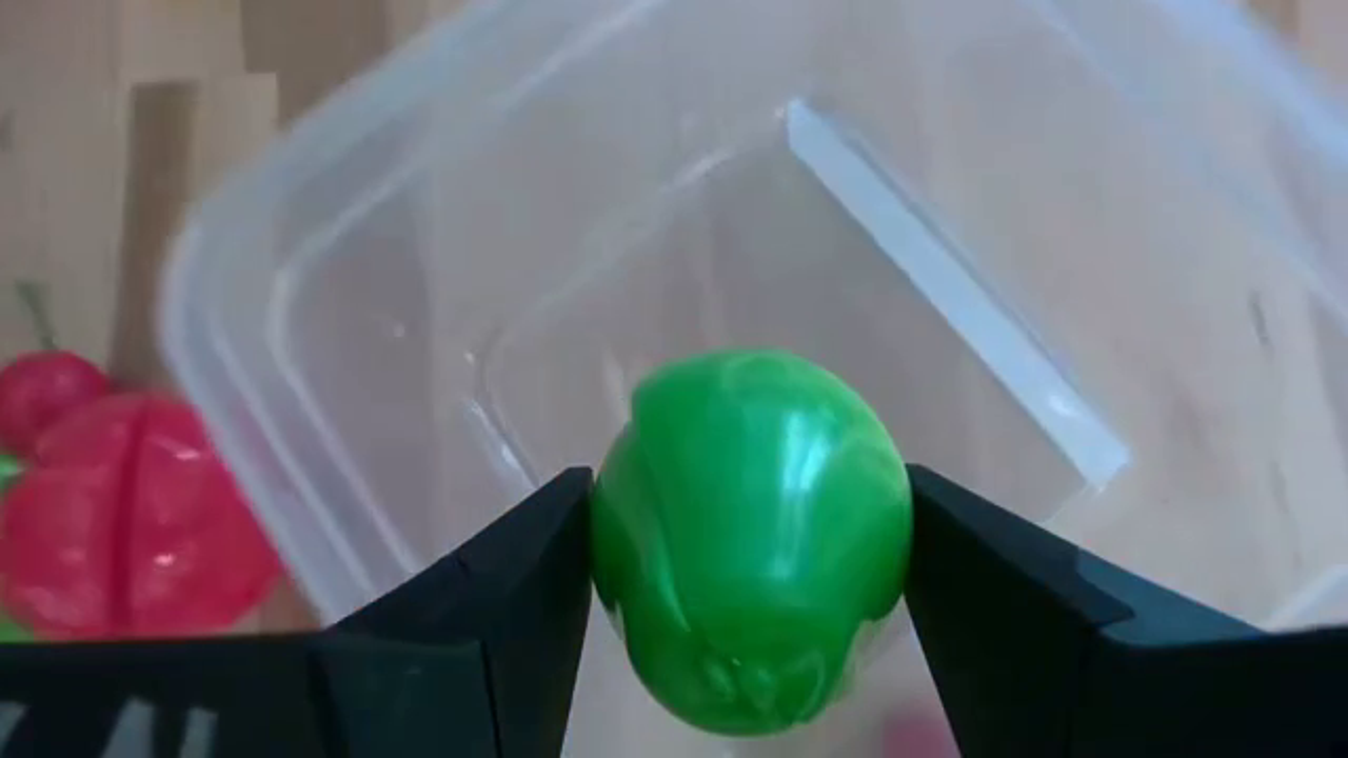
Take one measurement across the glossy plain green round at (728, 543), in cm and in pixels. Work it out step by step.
Physical size ~ 4.1 cm
Edge pixels: (592, 543), (910, 543)
Apparent size = 910 - 592 = 318 px
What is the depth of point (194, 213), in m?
0.186
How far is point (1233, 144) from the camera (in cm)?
17.6
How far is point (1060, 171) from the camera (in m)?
0.177
